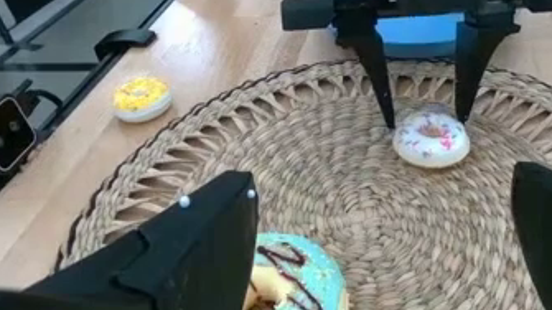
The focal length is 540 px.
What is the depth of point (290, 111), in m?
0.406
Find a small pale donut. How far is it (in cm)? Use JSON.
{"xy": [429, 140], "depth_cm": 33.9}
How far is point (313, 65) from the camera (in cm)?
45.9
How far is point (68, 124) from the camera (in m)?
0.433
